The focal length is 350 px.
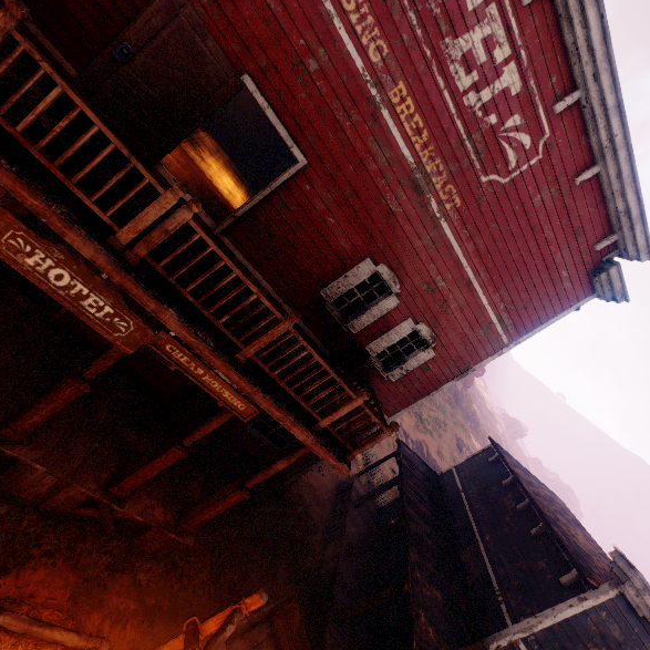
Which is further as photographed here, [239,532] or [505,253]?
[239,532]

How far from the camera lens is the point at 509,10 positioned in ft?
19.7

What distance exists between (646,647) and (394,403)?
24.3 ft

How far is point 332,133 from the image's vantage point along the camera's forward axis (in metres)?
6.64

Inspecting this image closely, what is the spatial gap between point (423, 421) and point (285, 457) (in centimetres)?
3339

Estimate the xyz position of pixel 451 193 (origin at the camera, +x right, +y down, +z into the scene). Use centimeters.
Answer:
(271, -283, 747)

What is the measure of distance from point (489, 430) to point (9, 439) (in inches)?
2933

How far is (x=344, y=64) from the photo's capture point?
6.11m

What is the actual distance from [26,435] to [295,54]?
7.70 m

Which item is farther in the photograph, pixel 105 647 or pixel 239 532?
pixel 239 532

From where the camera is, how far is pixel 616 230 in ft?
27.3

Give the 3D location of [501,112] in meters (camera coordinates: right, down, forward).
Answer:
(3.47, -4.19, 6.80)

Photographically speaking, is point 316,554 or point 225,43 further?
point 316,554

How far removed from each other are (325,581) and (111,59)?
1366 centimetres

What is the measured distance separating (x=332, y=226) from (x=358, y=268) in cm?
113

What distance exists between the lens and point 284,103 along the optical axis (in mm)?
6290

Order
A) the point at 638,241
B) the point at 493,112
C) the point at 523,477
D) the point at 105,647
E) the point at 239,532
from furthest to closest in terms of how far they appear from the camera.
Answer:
the point at 523,477 > the point at 239,532 > the point at 638,241 > the point at 493,112 > the point at 105,647

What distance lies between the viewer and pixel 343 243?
772 centimetres

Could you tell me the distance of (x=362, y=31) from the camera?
5913 mm

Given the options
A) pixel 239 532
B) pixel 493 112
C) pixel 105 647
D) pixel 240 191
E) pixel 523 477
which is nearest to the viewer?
pixel 105 647

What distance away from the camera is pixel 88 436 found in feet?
22.6

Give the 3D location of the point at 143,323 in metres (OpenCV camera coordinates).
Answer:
(-2.30, -0.02, 4.54)

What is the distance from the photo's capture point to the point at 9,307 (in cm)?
704
